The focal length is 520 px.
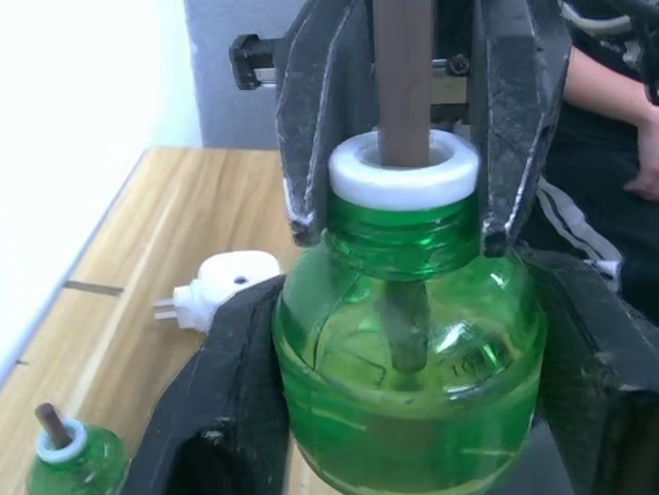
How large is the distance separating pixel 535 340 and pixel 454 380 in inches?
0.55

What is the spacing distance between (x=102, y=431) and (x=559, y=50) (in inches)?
10.07

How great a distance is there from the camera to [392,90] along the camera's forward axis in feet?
0.210

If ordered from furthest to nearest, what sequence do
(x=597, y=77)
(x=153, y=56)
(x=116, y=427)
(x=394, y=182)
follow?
(x=597, y=77)
(x=153, y=56)
(x=116, y=427)
(x=394, y=182)

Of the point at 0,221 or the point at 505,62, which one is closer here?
the point at 505,62

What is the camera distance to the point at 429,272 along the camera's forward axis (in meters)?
0.068

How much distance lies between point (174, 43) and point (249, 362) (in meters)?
0.614

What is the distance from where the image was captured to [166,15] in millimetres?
568

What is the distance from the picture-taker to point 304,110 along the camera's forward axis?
0.245ft

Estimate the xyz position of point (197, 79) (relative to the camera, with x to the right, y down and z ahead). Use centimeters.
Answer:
(-17.6, -22.4, 69.0)

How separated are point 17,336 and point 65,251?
0.245ft

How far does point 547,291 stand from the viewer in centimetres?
7.4

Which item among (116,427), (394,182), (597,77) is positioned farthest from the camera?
(597,77)

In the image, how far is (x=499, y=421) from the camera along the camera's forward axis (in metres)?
0.072

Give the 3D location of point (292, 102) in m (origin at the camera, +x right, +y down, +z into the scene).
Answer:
(-0.005, -0.021, 0.075)

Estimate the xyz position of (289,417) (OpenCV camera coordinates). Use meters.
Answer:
(-0.006, 0.027, 0.081)

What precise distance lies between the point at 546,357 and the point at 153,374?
28.5cm

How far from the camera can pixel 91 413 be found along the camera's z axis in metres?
0.294

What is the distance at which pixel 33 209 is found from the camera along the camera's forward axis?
1.123 feet

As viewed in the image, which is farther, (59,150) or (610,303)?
(59,150)

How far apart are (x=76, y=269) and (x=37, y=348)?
0.074 meters

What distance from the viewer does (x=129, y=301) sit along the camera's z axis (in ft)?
1.193
